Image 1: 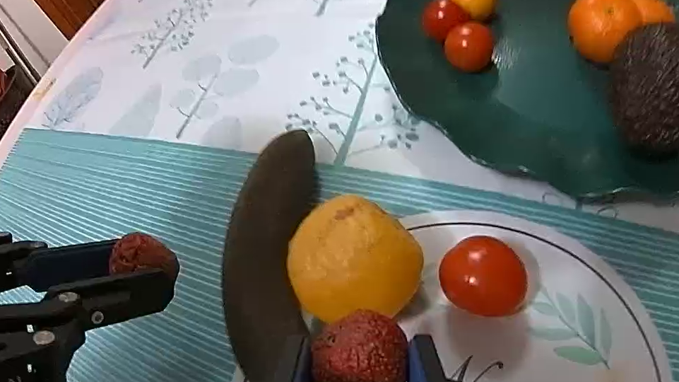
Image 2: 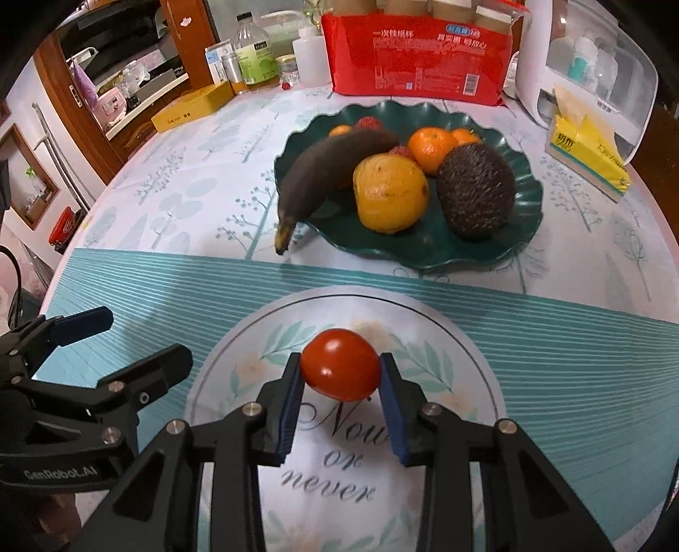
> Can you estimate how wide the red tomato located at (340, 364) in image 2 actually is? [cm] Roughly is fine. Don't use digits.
Four centimetres.
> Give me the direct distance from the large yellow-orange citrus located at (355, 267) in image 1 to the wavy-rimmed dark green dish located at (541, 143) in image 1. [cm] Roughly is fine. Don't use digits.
Twelve centimetres.
